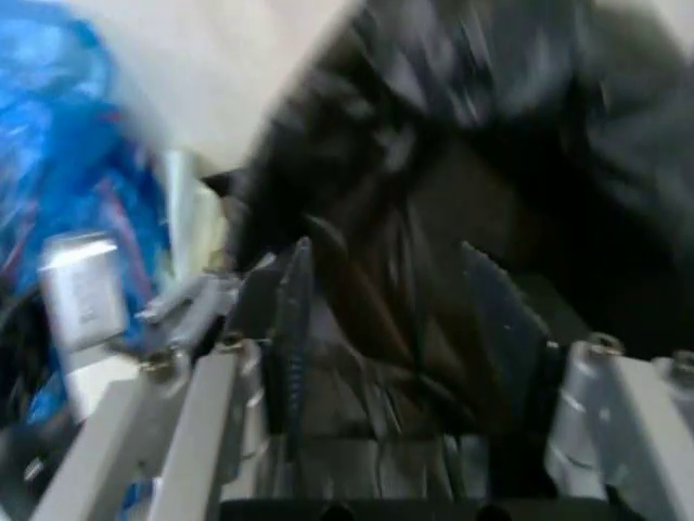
distance camera the spot at (91, 259)
[cm] Roughly is fine. Don't use digits.
Answer: Eighteen centimetres.
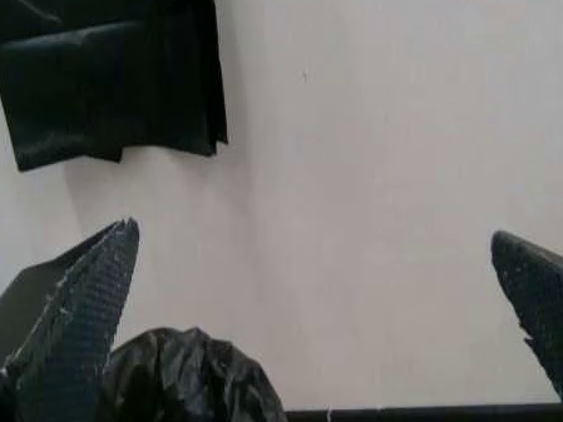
distance camera the spot at (403, 29)
[cm] Roughly is fine. Don't use digits.
Answer: Forty-nine centimetres.
